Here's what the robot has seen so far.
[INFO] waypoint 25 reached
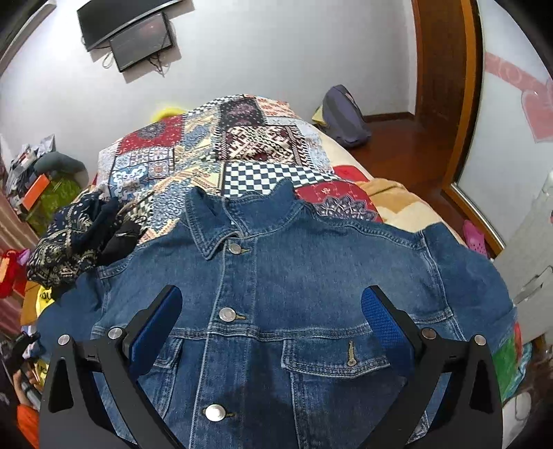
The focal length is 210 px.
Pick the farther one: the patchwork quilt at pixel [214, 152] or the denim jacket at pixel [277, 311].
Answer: the patchwork quilt
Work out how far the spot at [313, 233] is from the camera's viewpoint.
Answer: about 0.296 m
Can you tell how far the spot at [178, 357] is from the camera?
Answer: about 0.170 m
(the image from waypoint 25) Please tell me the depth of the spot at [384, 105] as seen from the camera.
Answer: about 1.499 m
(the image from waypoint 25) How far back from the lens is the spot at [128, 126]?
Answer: about 1.153 m
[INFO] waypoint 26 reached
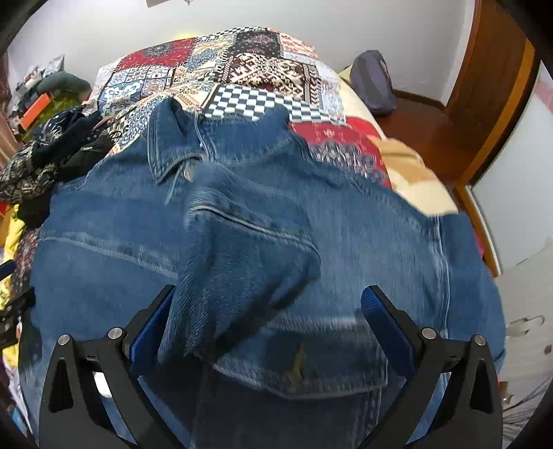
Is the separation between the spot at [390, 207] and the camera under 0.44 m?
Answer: yes
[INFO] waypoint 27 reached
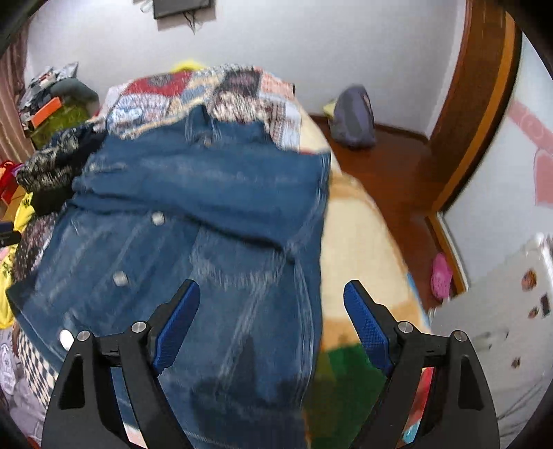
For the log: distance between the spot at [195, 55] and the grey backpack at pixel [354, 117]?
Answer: about 1.197 m
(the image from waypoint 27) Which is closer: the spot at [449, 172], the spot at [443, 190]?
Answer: the spot at [443, 190]
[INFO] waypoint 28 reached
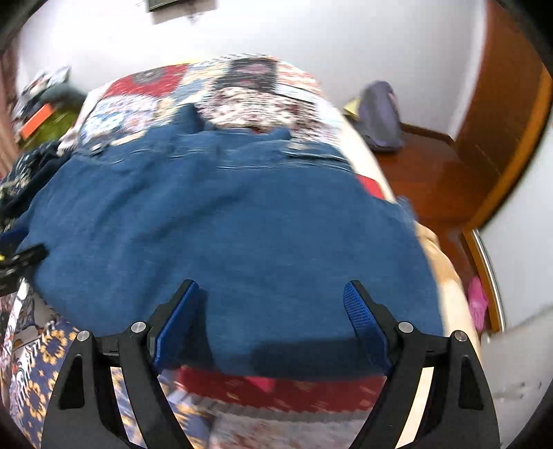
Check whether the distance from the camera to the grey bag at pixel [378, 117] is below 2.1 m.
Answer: yes
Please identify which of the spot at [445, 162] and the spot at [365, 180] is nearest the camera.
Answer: the spot at [365, 180]
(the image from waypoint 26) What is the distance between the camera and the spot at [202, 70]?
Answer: about 0.398 m
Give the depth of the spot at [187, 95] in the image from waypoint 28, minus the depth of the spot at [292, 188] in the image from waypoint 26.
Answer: 0.220 m
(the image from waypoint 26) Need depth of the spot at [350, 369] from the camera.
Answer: about 0.109 m
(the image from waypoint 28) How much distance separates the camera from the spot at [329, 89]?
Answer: about 1.161 m
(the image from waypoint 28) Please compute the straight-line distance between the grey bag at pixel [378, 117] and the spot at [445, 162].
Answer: about 0.692 m
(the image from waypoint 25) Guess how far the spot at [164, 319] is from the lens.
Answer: about 0.085 m
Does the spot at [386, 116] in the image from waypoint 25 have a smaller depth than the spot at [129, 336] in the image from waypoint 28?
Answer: no
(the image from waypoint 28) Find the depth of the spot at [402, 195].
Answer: about 0.940 m
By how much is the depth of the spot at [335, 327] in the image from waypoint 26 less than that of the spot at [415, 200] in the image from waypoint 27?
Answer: 0.942 m
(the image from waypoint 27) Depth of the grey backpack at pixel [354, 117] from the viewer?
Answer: about 1.231 m
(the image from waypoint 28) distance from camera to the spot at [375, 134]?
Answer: about 1.073 m
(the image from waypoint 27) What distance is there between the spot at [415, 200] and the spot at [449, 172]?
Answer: about 0.718 m
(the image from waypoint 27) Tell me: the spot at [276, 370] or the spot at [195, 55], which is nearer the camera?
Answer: the spot at [276, 370]
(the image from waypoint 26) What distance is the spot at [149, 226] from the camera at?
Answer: about 0.167 m
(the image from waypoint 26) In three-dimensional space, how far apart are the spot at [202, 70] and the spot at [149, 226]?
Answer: about 0.456 m
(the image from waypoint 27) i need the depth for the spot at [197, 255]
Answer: about 0.248 m
